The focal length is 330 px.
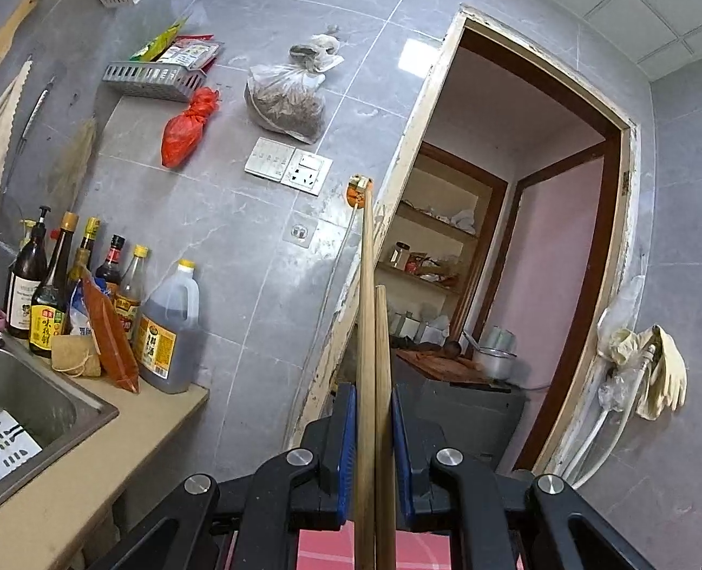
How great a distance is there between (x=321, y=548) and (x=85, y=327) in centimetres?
54.1

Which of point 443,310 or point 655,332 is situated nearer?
point 655,332

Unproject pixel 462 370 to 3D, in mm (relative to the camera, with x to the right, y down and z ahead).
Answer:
(431, 328, 1212)

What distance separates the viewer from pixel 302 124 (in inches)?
24.10

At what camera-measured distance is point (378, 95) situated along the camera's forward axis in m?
0.684

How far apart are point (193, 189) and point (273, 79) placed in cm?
28.4

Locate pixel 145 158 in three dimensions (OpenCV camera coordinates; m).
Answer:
(-0.486, -0.305, 0.636)

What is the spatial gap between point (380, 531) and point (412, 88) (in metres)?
0.833

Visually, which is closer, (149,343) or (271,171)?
(149,343)

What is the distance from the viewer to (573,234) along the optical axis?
1.228 metres

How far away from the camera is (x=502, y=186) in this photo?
6.499 feet

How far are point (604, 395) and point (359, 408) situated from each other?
856mm

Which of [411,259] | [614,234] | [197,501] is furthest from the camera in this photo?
[411,259]

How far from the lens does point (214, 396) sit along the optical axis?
650mm

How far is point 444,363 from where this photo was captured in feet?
4.227

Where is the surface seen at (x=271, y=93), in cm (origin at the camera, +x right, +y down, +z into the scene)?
(-16.0, -37.7, 56.6)

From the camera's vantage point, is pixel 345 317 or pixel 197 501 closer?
pixel 197 501

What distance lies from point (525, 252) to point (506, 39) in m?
1.149

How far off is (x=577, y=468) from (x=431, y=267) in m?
1.518

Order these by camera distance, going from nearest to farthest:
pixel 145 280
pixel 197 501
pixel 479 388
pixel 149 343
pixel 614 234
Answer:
1. pixel 197 501
2. pixel 149 343
3. pixel 145 280
4. pixel 614 234
5. pixel 479 388

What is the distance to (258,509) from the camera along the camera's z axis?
6.0 centimetres

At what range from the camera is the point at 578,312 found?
0.861 metres

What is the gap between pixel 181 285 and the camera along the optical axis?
1.898 ft
